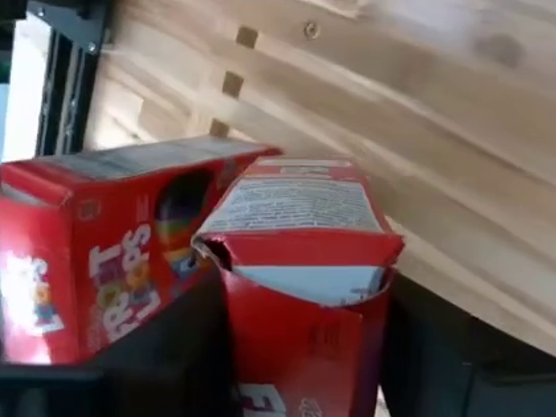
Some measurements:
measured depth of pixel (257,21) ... 39.2 cm.
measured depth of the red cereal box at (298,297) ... 7.3 cm.
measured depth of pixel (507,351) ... 6.3 cm.
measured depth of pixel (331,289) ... 7.2 cm.
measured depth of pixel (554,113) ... 29.2 cm.
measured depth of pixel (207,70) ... 43.5 cm.
